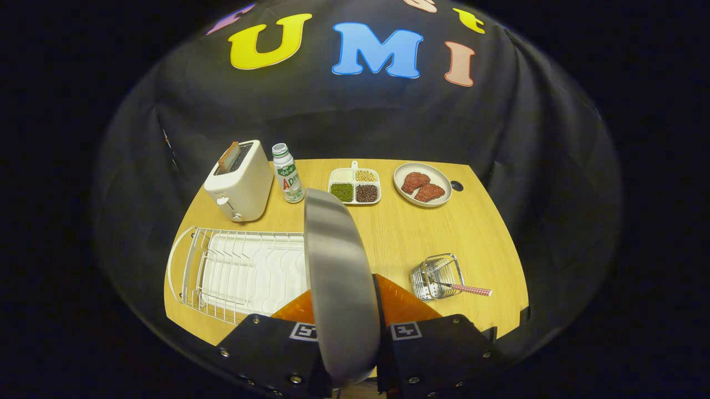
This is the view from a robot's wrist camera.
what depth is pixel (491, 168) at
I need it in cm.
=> Around 83.7 cm.
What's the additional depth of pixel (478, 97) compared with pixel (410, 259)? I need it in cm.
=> Around 14.7 cm.
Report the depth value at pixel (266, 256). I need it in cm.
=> Around 38.0 cm.
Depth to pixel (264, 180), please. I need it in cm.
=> Around 47.9 cm.
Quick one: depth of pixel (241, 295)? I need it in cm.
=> Around 30.3 cm.
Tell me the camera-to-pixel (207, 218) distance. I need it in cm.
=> Around 44.1 cm.
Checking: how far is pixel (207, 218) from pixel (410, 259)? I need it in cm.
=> Around 63.3 cm.
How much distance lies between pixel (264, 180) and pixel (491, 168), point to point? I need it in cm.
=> Around 112.2 cm.
